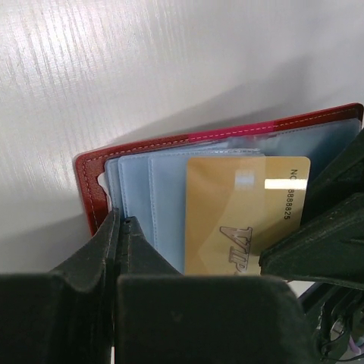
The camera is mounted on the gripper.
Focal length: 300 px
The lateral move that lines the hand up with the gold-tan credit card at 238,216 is 0.054 m to the right.
